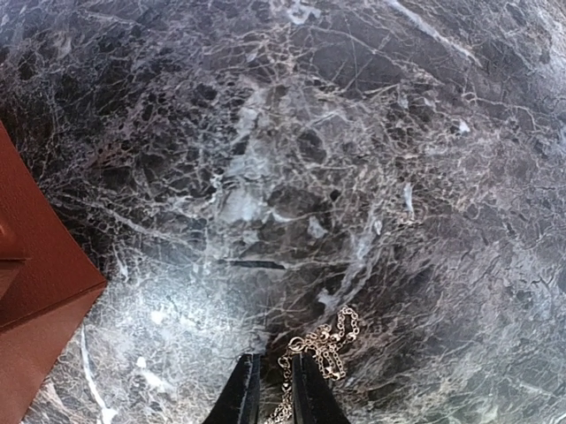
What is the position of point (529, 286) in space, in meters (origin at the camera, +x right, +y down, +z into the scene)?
(0.095, 0.028, 0.083)

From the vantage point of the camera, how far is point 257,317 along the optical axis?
0.096 metres

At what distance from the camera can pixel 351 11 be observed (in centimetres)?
8.5

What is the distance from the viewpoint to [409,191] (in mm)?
88

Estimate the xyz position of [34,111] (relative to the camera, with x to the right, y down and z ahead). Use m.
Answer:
(-0.110, -0.046, 0.103)

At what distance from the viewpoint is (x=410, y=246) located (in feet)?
0.291

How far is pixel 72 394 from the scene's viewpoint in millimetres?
112

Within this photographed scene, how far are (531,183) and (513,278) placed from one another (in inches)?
1.38

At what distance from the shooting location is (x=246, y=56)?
0.091 meters

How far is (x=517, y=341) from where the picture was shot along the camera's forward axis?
85mm

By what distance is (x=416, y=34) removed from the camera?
0.273ft

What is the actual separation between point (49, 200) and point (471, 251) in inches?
6.41

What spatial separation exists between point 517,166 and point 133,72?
0.468 ft

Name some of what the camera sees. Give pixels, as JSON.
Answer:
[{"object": "thin pale gold chain", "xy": [321, 344]}]
